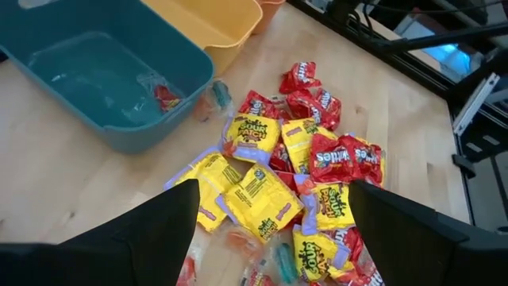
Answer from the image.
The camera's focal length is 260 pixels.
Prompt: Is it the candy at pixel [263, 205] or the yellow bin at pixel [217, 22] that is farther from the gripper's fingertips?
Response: The yellow bin.

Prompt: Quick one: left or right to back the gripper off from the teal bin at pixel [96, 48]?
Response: Right.

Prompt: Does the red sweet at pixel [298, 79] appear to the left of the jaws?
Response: No.

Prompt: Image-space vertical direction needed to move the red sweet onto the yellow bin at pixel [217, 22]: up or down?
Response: Up.

